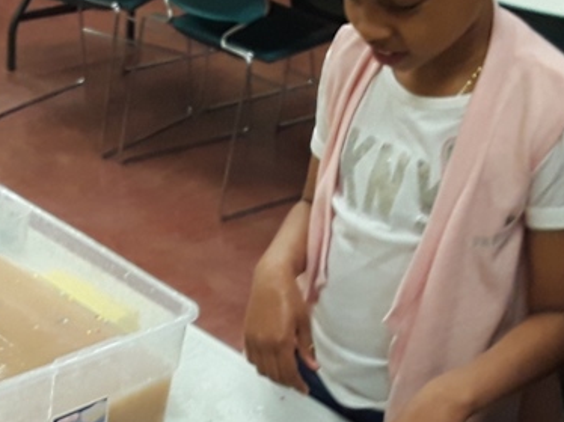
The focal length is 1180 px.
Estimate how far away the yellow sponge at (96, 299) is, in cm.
129.0
